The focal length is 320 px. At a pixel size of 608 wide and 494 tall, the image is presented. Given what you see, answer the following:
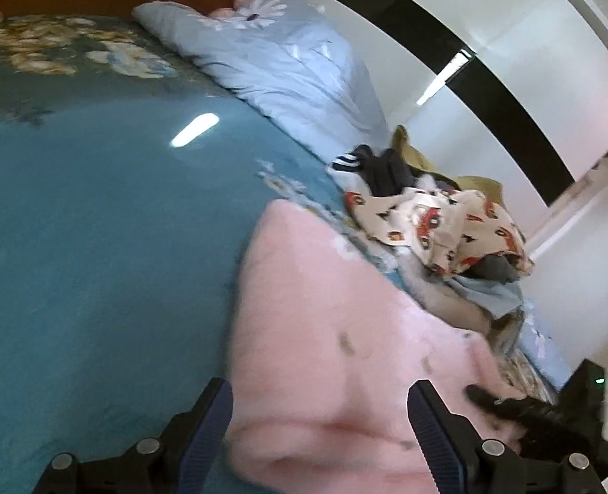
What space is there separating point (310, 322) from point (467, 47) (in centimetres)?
194.4

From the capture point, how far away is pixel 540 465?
0.06m

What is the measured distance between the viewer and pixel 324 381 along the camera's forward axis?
150mm

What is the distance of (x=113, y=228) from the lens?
7.84 inches

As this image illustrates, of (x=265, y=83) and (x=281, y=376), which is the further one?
(x=265, y=83)

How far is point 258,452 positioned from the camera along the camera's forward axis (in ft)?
0.38

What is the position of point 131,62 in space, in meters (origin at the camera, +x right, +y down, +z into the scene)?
(-0.316, -0.356, 0.457)

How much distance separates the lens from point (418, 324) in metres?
0.27

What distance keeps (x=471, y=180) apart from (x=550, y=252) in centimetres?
303.7

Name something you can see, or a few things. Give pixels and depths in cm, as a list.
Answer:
- fluffy pink garment (343, 363): 16.8 cm
- light blue quilt (271, 47): 83.0 cm
- blue bed sheet (53, 255): 15.1 cm

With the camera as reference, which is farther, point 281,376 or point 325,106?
point 325,106

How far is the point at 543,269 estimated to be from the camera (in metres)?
2.65

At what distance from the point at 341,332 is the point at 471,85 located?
188.7 cm

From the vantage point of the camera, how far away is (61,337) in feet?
0.41

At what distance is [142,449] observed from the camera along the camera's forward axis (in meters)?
0.06

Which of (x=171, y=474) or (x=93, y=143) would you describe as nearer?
(x=171, y=474)

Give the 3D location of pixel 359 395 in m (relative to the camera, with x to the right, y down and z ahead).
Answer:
(0.030, 0.079, 0.155)

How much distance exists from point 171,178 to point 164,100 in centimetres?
22.0
